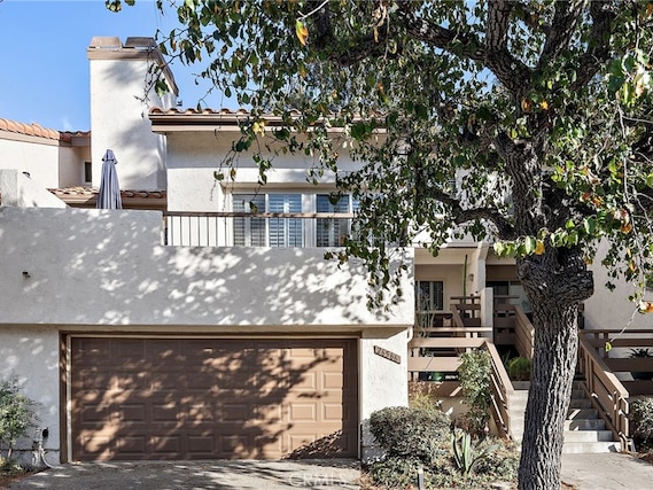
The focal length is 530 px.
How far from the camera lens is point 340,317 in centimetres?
918

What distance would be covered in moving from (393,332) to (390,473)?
237 centimetres

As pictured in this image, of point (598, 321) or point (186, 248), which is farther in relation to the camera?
point (598, 321)

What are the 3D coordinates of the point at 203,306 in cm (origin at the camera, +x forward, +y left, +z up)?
(916, 211, -107)

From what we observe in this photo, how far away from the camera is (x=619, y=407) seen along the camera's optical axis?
32.1ft

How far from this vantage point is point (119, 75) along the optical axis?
582 inches

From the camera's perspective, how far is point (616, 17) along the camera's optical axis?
17.1ft

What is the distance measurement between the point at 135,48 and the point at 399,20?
1142cm

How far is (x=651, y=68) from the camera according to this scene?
4.67 meters

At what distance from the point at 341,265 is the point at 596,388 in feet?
19.8

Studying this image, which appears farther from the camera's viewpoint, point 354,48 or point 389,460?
point 389,460

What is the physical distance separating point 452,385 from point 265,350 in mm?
3860

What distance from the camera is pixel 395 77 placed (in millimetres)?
7157

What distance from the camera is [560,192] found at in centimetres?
620

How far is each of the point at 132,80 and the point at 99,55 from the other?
1.17 m

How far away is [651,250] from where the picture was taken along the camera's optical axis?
17.1 feet

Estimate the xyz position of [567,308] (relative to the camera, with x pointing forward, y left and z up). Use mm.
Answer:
(5958, -2753, -721)

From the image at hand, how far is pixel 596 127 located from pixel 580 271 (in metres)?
2.05

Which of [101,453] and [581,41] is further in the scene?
[101,453]

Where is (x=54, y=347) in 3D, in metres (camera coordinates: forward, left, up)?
(9.38, 4.76, -1.79)

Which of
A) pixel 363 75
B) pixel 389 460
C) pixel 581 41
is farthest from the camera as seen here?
pixel 389 460

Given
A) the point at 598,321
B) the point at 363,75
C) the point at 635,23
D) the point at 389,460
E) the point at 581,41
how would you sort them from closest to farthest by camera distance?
the point at 635,23, the point at 581,41, the point at 363,75, the point at 389,460, the point at 598,321

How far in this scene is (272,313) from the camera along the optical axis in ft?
30.1
